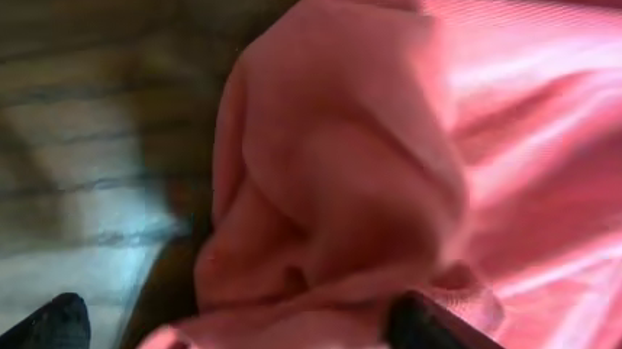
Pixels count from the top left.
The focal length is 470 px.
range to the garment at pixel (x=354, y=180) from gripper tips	37 mm.
